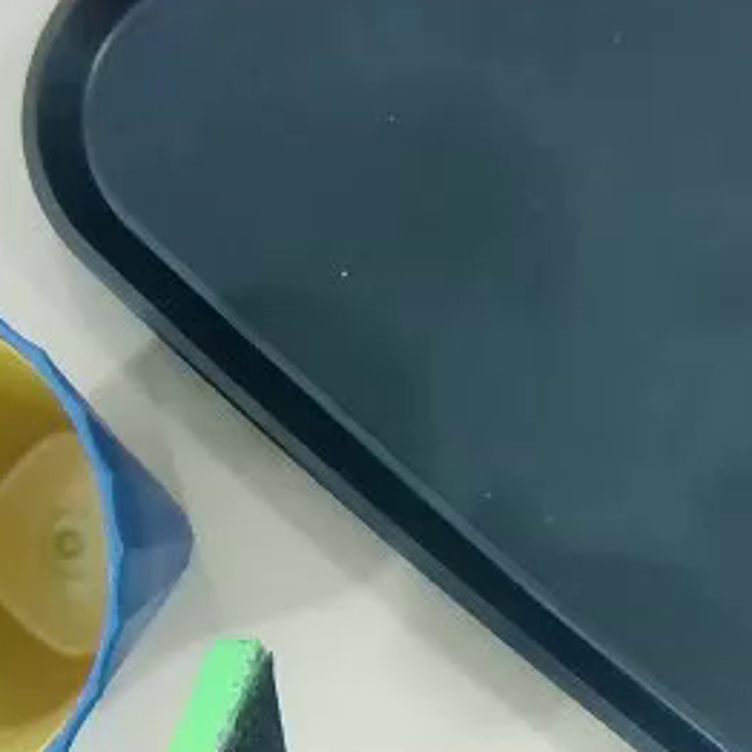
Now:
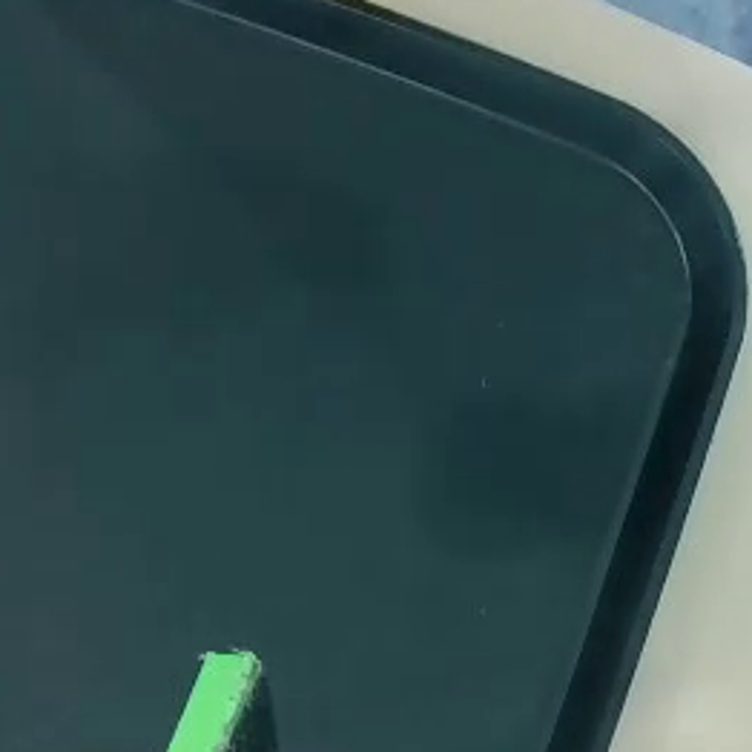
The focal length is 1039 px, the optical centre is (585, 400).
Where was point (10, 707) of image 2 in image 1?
[542, 478]
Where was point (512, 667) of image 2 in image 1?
out of view
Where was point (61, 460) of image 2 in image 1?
[695, 253]
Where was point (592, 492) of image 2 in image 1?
out of view
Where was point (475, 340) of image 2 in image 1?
out of view
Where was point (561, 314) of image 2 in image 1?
out of view
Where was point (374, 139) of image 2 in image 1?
out of view
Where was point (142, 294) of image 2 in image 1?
out of view
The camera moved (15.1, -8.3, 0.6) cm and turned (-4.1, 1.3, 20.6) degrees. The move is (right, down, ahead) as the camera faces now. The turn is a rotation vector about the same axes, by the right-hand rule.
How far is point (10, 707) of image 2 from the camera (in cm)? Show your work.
Same point in image 1: (542, 478)
Lens distortion: too large to triangulate
Depth by eye ≈ 25.6 cm
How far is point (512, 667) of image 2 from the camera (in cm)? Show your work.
Same point in image 1: out of view, so can't triangulate
Depth by eye ≈ 28.7 cm
